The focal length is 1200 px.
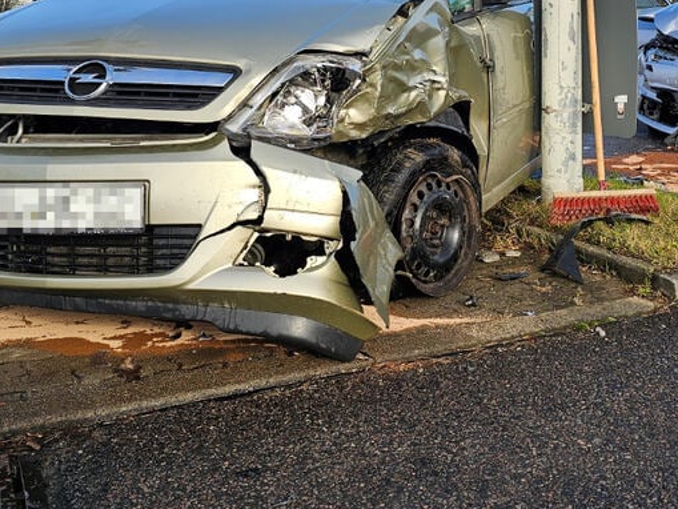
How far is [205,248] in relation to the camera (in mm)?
3465

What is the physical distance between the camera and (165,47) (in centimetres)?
374

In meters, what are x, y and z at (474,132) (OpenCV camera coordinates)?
(0.55, -0.49, 4.85)

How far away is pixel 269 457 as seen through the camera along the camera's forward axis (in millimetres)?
3212

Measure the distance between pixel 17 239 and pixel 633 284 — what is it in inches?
103

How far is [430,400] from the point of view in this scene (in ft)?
12.0

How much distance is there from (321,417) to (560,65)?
9.69 ft

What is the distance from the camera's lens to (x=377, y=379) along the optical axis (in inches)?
152

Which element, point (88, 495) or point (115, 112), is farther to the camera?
point (115, 112)

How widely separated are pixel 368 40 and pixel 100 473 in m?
1.63

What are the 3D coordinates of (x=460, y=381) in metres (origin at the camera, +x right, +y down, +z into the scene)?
(0.39, 0.40, 3.84)

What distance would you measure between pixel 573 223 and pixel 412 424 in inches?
98.6

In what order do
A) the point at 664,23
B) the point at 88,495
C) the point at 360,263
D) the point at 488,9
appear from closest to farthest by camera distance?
the point at 88,495
the point at 360,263
the point at 488,9
the point at 664,23

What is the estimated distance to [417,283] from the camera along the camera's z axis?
4.53 meters

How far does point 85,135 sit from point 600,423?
1.76 metres

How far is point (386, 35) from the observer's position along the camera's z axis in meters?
3.99

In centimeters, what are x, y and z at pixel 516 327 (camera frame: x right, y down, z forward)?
(64, 26, 439)

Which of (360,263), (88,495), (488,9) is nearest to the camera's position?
(88,495)

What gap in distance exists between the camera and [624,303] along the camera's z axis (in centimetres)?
473

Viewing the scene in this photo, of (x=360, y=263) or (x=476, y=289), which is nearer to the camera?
(x=360, y=263)

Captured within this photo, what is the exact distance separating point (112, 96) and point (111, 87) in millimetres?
30

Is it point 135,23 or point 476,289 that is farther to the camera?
point 476,289

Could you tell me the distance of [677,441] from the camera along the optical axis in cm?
331
